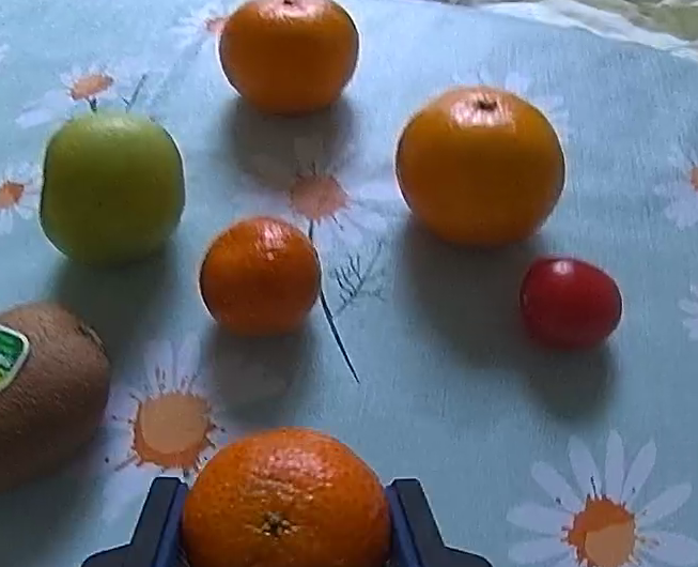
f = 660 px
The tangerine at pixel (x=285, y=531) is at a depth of 0.09 meters.
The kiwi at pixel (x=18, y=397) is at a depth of 0.16 meters.
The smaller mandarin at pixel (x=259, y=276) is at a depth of 0.19 meters.
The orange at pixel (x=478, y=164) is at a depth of 0.20 meters.
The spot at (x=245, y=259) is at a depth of 0.19 meters.
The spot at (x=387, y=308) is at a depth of 0.22 meters.
